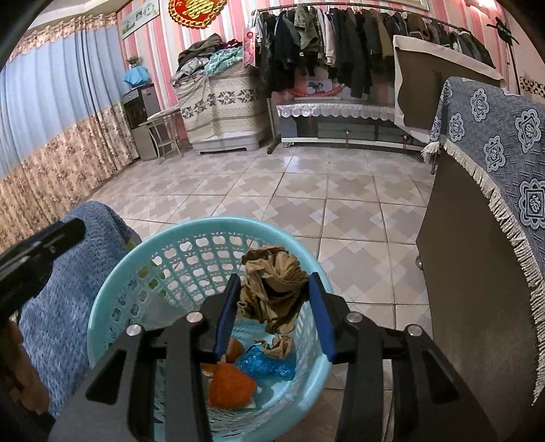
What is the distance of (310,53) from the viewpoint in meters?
1.210

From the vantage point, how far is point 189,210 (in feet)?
4.011

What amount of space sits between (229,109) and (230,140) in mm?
305

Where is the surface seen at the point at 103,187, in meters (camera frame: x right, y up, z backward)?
(-2.225, 0.465, -2.042)

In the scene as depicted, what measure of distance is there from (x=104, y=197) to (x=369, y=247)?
2.486m

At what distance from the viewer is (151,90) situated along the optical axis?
6.435ft

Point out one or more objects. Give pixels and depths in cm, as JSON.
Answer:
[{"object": "smaller brown paper scrap", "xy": [279, 345], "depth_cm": 28.5}, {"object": "crumpled brown paper wad", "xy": [273, 289], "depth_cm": 11.8}, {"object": "orange wrapper", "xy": [230, 386], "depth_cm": 22.6}, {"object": "light blue basket", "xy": [112, 289], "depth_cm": 18.2}]

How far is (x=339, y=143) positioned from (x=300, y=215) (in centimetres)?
102.3

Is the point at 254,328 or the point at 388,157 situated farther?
the point at 388,157

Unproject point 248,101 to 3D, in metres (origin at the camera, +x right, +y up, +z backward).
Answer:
(-0.212, 1.035, -1.564)

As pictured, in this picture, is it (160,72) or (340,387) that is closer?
(340,387)

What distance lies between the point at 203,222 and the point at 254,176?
123.7cm

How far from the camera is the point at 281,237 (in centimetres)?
21.1

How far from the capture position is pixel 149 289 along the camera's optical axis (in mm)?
234

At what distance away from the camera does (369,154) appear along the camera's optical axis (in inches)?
60.32

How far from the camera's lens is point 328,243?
87.0cm

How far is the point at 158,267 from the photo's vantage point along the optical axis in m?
0.244

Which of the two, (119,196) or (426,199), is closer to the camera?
(426,199)
